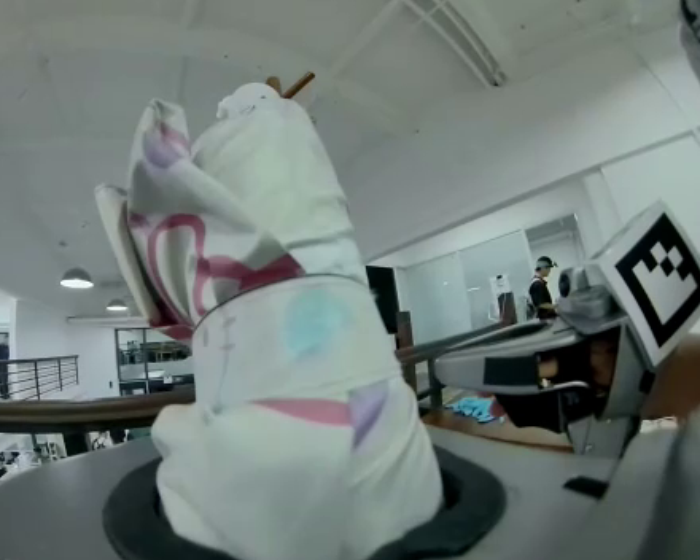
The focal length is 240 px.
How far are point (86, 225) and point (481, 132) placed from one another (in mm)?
5660

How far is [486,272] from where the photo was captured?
4.312m

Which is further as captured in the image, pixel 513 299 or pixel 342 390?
pixel 513 299

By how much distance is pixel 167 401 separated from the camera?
1.483 feet

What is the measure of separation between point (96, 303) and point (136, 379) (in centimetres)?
231.2

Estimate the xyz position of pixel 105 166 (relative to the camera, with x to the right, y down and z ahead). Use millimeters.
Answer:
(-2831, -1487, 1860)

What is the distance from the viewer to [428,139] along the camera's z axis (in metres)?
3.027

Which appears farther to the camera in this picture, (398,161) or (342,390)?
(398,161)

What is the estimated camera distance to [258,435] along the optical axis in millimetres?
51

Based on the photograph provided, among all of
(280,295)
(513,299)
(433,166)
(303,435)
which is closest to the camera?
(303,435)

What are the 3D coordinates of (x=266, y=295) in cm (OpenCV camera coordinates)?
(-2.8, 0.5, 7.6)

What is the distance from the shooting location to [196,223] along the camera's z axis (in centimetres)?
8.3

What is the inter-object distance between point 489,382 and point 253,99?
22.7cm

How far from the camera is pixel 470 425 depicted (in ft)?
2.616

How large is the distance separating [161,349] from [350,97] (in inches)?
277.61

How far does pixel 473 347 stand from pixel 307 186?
15.6cm

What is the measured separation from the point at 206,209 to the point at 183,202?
0.012 m

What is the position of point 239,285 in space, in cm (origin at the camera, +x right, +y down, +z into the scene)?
(-3.8, 0.2, 7.8)

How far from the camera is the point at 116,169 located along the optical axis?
1.987 meters

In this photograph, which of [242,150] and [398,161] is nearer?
[242,150]

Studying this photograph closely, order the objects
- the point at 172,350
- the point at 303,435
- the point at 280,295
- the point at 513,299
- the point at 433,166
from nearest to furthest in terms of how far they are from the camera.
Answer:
the point at 303,435, the point at 280,295, the point at 513,299, the point at 433,166, the point at 172,350

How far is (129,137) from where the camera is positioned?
1768 millimetres

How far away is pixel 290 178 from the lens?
0.314ft
